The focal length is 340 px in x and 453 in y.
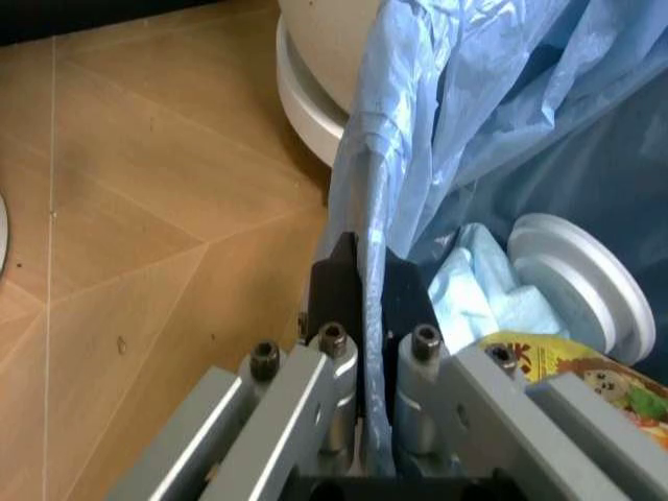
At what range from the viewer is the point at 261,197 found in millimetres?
496

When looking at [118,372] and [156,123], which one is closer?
[118,372]

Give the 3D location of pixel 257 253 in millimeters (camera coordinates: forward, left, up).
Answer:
(460, 100, -1)

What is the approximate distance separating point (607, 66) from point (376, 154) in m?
0.148

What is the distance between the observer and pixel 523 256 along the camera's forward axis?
0.219 meters

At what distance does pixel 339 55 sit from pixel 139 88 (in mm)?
404

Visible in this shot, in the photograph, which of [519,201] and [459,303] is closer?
[459,303]

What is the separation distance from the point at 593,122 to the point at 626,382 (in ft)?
0.339

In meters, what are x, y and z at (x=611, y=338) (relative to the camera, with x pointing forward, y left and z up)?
(0.192, -0.161, -0.038)

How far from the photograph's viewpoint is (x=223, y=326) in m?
0.417

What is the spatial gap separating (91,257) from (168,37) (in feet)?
1.177

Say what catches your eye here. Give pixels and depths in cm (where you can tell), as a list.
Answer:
- yellow printed wrapper [585,370]
- trash bin [585,156]: 19.4 cm
- white round lid [585,287]: 19.5 cm

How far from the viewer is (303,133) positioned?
0.454 meters

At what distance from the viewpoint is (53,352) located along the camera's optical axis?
15.32 inches

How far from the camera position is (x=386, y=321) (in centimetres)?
9.7

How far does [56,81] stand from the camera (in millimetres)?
560

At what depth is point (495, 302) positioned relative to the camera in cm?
20.4

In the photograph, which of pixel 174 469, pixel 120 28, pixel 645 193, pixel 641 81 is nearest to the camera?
pixel 174 469
